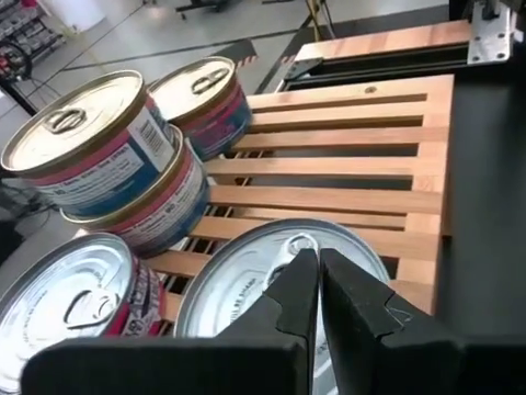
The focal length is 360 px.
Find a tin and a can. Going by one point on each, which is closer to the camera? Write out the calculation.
Tin: pixel (198, 94), depth ≈ 25.3 cm
Can: pixel (91, 151), depth ≈ 16.4 cm
Depths: 16.4 < 25.3
Closer: can
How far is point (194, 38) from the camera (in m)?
3.488
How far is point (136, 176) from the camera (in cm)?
18.3
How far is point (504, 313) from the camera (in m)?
0.287
